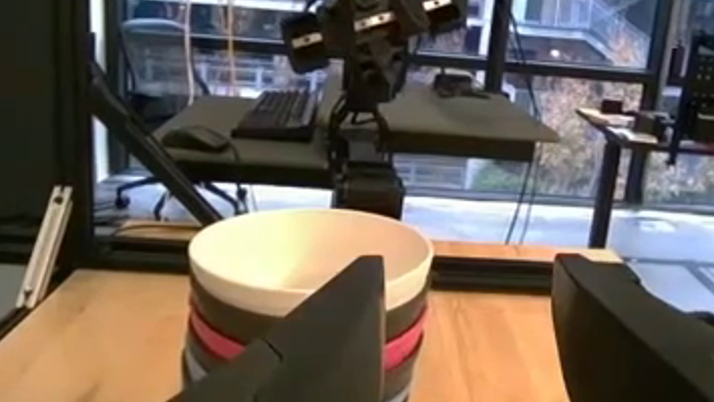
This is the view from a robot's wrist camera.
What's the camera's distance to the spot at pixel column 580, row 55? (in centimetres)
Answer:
Roughly 390.6 centimetres
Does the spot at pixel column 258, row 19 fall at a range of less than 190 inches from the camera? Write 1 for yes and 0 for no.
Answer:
1
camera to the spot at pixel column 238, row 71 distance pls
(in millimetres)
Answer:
Roughly 3807 millimetres
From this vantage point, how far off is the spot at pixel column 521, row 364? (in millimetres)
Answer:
Roughly 705 millimetres
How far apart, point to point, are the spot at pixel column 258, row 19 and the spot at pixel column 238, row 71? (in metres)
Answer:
Roughly 0.320 metres
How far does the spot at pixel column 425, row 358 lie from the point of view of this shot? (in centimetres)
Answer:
Roughly 71.0 centimetres
